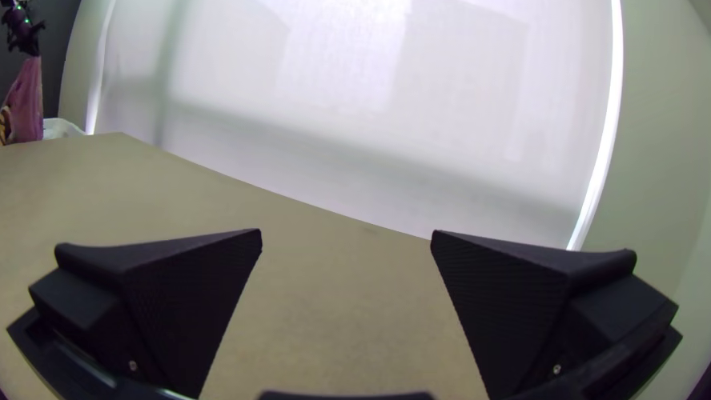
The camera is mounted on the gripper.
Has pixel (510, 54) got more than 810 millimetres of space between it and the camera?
nope

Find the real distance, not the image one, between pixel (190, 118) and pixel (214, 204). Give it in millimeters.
424 millimetres

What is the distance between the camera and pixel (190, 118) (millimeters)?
698 millimetres

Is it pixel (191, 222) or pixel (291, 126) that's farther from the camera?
pixel (291, 126)

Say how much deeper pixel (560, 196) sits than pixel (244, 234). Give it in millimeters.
488 millimetres

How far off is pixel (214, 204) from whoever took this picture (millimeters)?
457 millimetres

